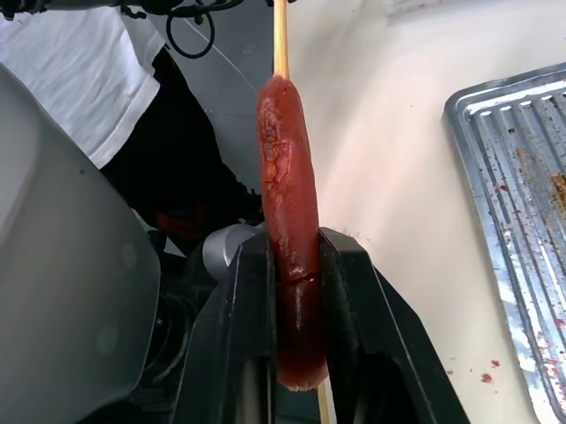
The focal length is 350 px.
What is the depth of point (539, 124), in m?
0.232
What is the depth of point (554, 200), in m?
0.209
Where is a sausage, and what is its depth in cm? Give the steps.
Location: (286, 195)
Edges: (278, 74), (305, 390)
Apparent size = √((305 − 278)² + (390 − 74)²) = 317 px
True size ≈ 8.2 cm
Depth = focal length × true size ÷ apparent size = 350 × 8.2 ÷ 317 = 9.1 cm
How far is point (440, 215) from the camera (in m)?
0.245
